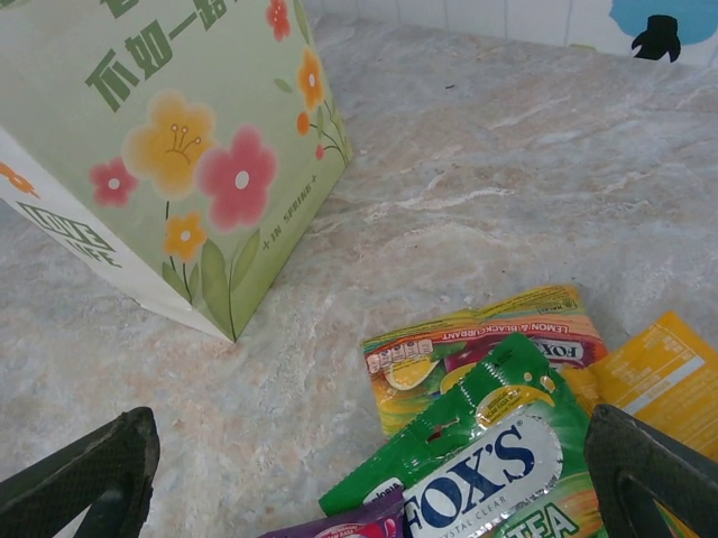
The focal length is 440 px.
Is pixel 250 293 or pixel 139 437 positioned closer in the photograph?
pixel 139 437

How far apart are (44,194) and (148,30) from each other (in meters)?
0.095

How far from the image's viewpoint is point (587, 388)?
0.201 metres

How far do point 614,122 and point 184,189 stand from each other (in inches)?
13.19

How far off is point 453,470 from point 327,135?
27.5 centimetres

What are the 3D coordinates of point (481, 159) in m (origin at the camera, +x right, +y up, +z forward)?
(0.101, 0.094, 0.373)

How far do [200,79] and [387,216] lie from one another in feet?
0.576

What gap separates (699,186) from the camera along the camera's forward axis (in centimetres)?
30.2

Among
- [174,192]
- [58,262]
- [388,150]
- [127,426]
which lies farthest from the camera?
[58,262]

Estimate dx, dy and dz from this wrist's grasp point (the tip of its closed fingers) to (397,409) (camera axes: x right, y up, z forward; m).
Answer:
(0.017, -0.044, 0.150)

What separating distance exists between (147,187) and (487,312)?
20.6 centimetres

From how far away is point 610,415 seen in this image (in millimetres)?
85

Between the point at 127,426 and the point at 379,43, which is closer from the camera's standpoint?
the point at 127,426

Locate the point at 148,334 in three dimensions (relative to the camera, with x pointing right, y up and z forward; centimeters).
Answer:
(-17.6, -5.3, 35.8)

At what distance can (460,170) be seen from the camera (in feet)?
1.218

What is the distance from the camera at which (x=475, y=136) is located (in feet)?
1.285

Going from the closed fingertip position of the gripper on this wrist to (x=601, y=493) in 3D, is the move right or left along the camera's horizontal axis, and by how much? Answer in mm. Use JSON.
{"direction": "right", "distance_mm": 46}

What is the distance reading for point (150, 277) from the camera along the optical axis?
262mm

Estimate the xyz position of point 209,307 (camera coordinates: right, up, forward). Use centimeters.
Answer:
(-10.4, -2.6, 29.7)

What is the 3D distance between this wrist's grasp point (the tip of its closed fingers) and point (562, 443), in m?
0.117

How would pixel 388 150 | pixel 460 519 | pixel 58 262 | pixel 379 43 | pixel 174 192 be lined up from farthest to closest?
pixel 379 43 → pixel 58 262 → pixel 388 150 → pixel 174 192 → pixel 460 519

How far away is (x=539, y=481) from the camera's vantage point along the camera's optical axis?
17.2 centimetres

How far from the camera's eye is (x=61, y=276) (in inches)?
17.03

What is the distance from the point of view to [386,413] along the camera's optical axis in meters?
0.248

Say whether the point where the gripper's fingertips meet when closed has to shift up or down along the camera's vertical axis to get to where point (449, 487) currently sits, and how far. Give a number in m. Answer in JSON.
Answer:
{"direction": "down", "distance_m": 0.061}

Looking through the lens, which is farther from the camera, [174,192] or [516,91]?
[516,91]

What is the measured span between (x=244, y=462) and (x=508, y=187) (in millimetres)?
275
